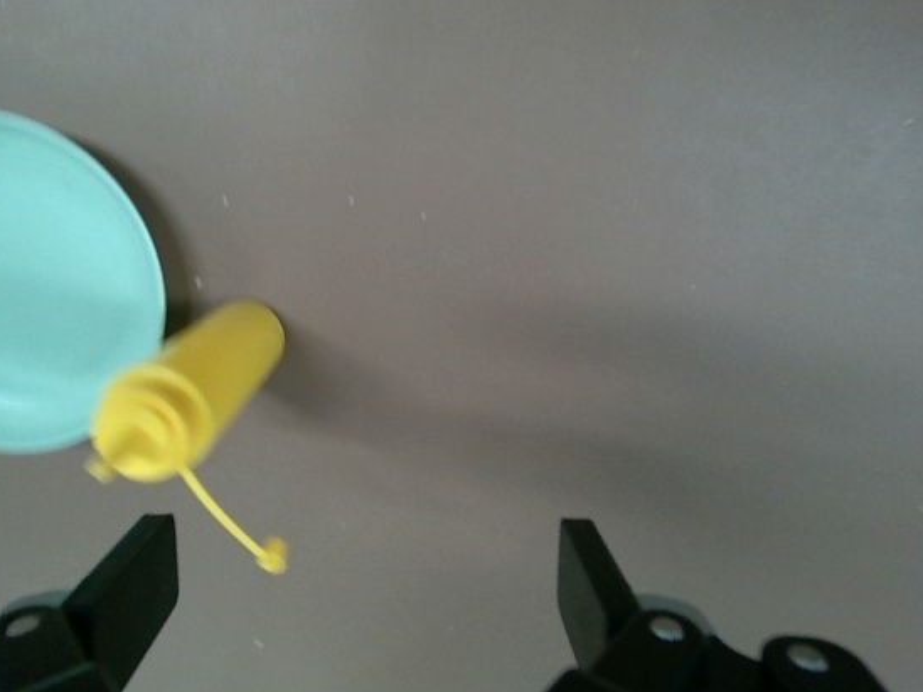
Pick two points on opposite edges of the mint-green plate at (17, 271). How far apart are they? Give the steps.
True size ≈ 19.9 cm
Opposite edges: (19, 117), (19, 452)
Size in pixels = 452 − 117 = 335 px
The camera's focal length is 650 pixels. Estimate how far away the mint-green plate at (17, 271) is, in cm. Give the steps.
Distance = focal length × true size / size in pixels = 650 × 19.9 / 335 = 38.6 cm
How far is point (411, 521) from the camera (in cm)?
42.4
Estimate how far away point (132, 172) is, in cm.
38.1
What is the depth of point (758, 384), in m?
0.399
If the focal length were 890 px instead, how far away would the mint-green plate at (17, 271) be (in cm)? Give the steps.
Distance = focal length × true size / size in pixels = 890 × 19.9 / 335 = 52.9 cm
